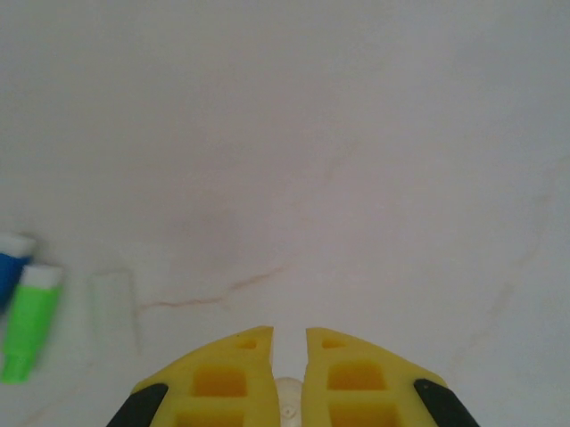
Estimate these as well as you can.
distance from point (211, 88) to point (418, 370)?
(A) 9.0 centimeters (B) 13.8 centimeters

B

Point (418, 370) and point (265, 284): how much farther off is the second one?
(A) 1.9 centimeters (B) 9.1 centimeters (C) 19.8 centimeters (D) 4.1 centimeters

B

What's the camera's distance to point (507, 275)?
(A) 18.7 centimeters (B) 11.1 centimeters

A

Work out how far point (265, 284) is from point (355, 345).
(A) 4.2 centimeters (B) 1.1 centimeters (C) 8.3 centimeters (D) 2.1 centimeters

C

Point (211, 88) further away than point (355, 345)?
(A) Yes (B) No

A

Depth estimate for point (409, 350), please.
(A) 10.4 centimeters (B) 6.3 centimeters (C) 17.2 centimeters

C

From the camera's point of view, is point (218, 150) more than 7 centimeters away?
(A) Yes (B) No

A

distance from point (507, 275) to point (218, 150)?
(A) 16.4 centimeters (B) 37.8 centimeters (C) 10.8 centimeters (D) 24.9 centimeters

A

